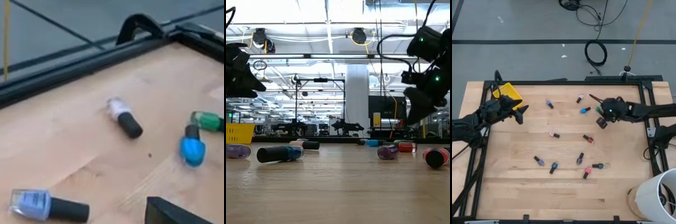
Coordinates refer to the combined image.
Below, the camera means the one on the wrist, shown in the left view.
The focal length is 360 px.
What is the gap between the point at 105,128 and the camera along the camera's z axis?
0.412 meters

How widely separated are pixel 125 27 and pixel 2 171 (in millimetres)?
461

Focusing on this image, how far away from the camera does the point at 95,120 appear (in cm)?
41.8

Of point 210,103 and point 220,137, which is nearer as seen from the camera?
point 220,137

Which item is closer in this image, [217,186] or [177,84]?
[217,186]

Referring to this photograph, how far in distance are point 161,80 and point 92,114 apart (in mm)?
174

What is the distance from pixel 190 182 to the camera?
1.240 ft

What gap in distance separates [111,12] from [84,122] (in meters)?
3.482

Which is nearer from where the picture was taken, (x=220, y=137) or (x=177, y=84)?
(x=220, y=137)

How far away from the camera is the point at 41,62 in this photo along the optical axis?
2.420 m

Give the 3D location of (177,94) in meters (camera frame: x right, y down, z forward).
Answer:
(0.088, -0.023, 0.540)

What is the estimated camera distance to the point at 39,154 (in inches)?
13.20

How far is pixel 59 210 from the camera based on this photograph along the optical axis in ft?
0.904

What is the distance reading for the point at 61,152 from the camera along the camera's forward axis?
0.349 m

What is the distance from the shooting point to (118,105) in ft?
1.428

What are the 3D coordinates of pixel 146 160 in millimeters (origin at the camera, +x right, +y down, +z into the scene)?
(34, 50, 385)

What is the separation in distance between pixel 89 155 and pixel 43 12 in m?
3.084
